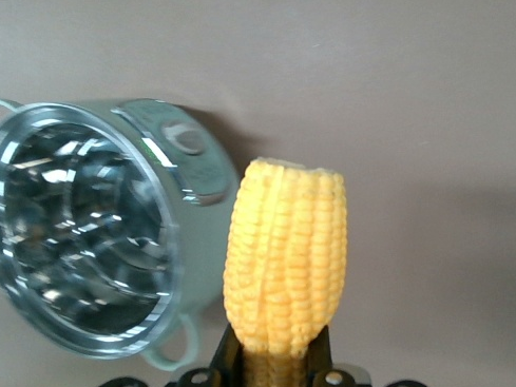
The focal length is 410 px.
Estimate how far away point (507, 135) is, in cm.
35.3
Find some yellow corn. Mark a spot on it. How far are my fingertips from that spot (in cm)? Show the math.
Where the fingertips would meet: pixel (279, 348), depth ≈ 16.4 cm
Yellow corn: pixel (286, 251), depth ≈ 13.6 cm
Ahead = object depth - fingertip depth = 13.6 - 16.4 = -2.8 cm
Right of the fingertips ≈ 0.4 cm
Down from the fingertips ≈ -4.3 cm
Distance = √(ahead² + right² + down²) = √((-2.8)² + 0.4² + (-4.3)²) = 5.1 cm
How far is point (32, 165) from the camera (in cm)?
40.1
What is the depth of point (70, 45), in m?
0.482
